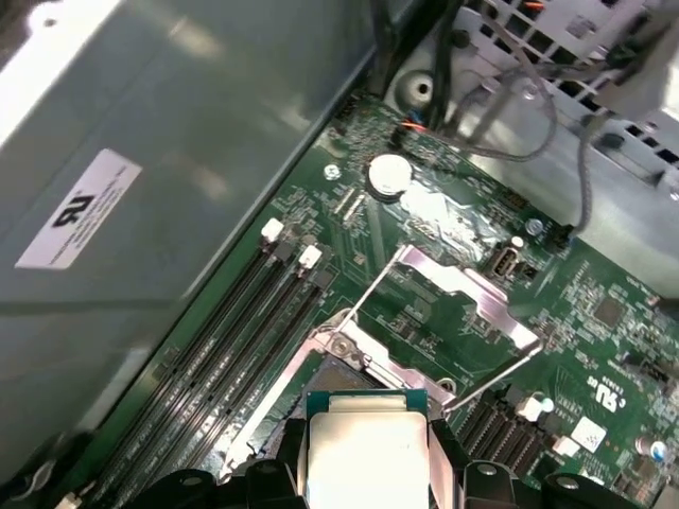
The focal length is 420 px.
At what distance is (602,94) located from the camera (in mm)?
168

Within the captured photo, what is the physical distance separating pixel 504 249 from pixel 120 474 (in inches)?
7.86

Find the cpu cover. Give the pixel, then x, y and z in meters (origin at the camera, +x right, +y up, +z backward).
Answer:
(467, 292), at (0.045, -0.011, -0.146)

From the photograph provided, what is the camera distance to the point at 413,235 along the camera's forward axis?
0.658 ft

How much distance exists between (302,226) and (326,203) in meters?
0.02

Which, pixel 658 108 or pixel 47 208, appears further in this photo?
pixel 658 108

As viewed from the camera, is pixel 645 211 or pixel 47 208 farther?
pixel 645 211

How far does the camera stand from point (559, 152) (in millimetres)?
220

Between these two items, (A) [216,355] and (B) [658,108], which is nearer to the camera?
(B) [658,108]

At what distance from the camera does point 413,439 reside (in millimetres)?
147

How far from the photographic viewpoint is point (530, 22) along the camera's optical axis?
0.19m

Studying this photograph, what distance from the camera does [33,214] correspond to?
0.08 metres

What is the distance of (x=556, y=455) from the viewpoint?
180 mm

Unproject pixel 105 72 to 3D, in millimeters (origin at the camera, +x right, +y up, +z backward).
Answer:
(-40, 32, -71)

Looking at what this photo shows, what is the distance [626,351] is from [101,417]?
9.72 inches

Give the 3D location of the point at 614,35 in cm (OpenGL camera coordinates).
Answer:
(11.4, 9.3, -17.1)

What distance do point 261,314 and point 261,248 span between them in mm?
30

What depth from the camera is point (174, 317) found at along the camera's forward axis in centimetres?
19.3
